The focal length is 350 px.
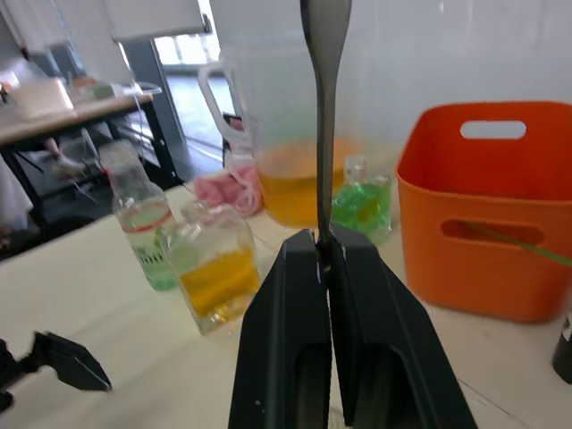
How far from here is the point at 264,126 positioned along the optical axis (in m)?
0.52

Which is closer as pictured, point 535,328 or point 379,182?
point 535,328

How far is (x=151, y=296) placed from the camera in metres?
0.47

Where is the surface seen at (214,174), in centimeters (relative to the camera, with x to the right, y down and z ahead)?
(-13.6, -7.1, 67.5)

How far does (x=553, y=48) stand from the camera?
598mm

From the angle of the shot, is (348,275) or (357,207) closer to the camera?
(348,275)

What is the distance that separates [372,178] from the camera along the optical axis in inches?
18.42

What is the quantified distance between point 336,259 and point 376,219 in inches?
16.45

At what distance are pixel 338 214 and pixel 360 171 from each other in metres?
0.06

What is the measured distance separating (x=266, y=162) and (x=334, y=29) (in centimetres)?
47.0

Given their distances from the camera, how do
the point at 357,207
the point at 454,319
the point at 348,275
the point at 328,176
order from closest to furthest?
the point at 348,275
the point at 328,176
the point at 454,319
the point at 357,207

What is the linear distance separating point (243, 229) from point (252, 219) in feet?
0.74

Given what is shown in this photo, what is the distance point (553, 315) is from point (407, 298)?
368mm

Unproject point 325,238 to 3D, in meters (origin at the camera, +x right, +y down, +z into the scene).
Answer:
(0.010, 0.006, 0.085)

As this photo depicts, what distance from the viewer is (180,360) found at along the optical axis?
373 mm

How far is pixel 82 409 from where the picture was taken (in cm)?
33.7

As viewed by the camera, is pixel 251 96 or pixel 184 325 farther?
pixel 251 96

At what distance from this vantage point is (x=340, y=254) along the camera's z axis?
0.07 meters

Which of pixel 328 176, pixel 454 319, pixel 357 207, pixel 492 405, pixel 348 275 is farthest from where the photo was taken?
pixel 357 207

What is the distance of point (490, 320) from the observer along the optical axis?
35.4 cm

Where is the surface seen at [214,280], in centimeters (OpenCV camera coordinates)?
(-7.9, 7.5, 38.4)

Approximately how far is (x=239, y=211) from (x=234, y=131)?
0.453 ft

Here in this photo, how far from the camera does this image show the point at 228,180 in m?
0.66
